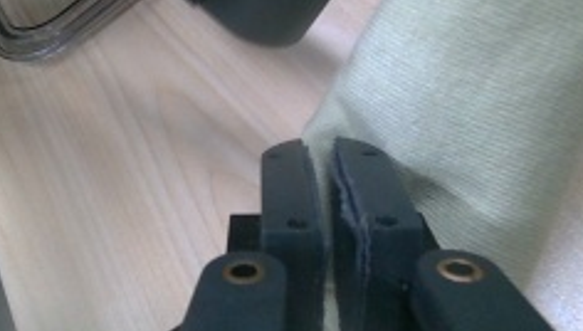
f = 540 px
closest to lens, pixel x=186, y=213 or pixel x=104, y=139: Pixel x=186, y=213
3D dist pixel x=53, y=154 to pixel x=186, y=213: 6.0 centimeters
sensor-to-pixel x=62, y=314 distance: 14.5 centimeters
